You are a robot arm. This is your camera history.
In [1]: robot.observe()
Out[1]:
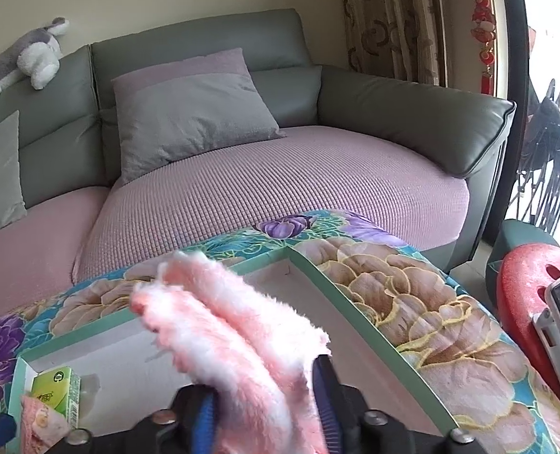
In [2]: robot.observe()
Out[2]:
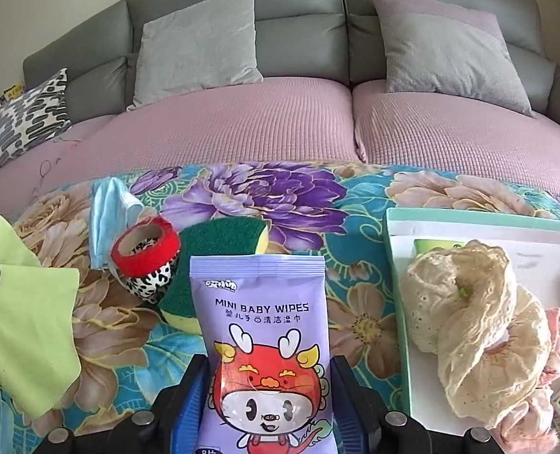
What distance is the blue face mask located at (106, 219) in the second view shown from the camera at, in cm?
23.5
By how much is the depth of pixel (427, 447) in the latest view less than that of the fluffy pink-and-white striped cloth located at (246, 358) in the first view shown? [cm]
4.5
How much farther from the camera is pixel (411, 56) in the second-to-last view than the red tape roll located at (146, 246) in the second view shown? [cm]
65.1
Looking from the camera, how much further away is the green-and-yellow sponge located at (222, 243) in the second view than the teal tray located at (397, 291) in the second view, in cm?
4.5
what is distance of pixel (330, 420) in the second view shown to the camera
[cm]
8.9
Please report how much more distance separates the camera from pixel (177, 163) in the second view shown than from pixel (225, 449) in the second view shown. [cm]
34.9
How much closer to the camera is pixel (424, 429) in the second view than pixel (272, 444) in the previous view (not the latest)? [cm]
2.2
